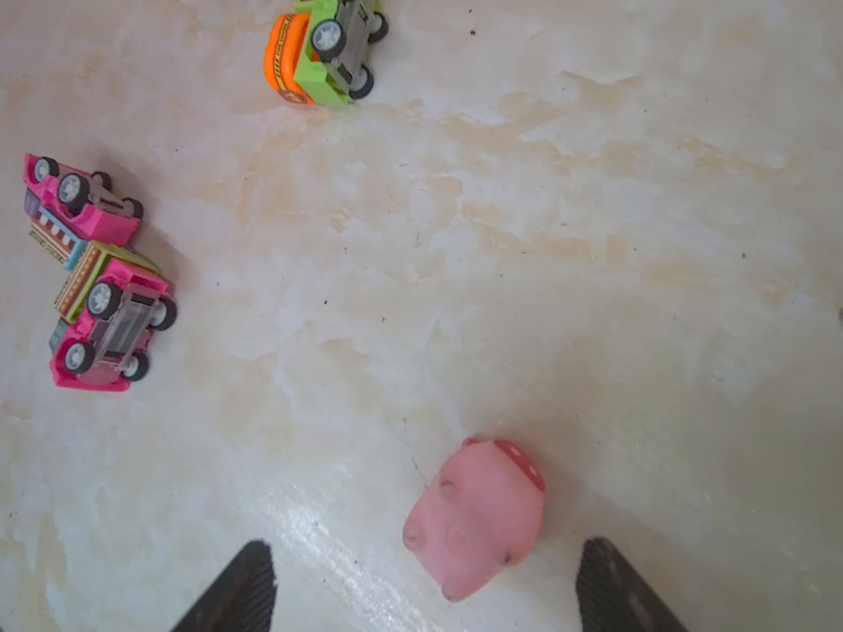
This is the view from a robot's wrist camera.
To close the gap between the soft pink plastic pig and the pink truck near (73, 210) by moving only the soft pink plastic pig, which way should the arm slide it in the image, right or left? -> left
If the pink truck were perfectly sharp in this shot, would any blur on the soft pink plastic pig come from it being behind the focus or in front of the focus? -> in front of the focus
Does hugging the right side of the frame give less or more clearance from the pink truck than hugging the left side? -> more
